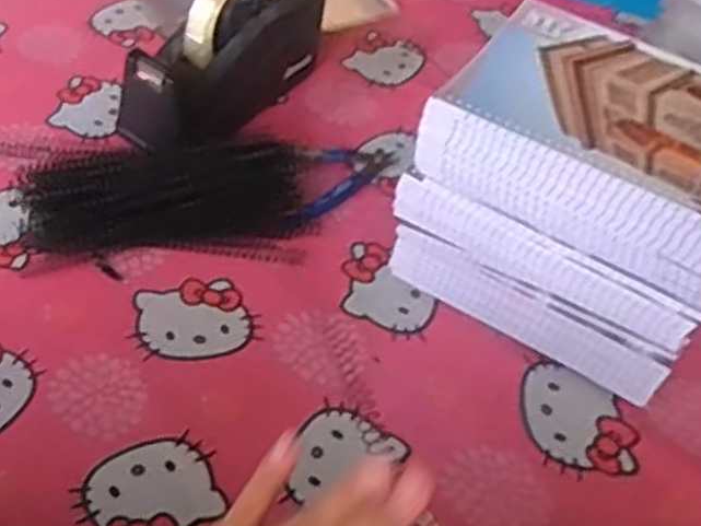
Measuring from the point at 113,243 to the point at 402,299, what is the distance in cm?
22.6

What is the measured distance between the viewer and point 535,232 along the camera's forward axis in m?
0.57

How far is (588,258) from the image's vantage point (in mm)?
562

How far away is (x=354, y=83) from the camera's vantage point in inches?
33.09

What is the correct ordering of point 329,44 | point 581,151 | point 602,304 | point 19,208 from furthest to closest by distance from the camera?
1. point 329,44
2. point 19,208
3. point 602,304
4. point 581,151

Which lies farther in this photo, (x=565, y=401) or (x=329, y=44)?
(x=329, y=44)

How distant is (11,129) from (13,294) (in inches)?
7.43

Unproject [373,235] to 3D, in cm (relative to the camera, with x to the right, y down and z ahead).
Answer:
(1.7, -2.2, 70.2)

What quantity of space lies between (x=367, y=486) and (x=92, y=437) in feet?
0.82

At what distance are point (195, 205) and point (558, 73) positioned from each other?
0.28 meters

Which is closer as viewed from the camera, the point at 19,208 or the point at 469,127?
the point at 469,127

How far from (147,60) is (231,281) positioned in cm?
19.5

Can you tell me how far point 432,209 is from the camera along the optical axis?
0.60 meters

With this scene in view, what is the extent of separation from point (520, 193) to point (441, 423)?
0.531 feet

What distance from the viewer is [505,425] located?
0.60 m

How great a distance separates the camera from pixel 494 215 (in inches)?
22.81

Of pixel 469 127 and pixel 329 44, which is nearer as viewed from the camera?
pixel 469 127

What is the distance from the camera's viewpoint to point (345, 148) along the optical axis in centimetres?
76.7

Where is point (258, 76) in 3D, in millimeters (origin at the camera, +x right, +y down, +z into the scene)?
(-81, -164, 742)

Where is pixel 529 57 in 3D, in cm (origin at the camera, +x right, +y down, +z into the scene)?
(11.5, -13.5, 58.6)

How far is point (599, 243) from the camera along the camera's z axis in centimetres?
55.0

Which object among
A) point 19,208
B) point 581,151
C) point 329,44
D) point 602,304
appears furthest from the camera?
point 329,44

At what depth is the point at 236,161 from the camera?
68.4 cm
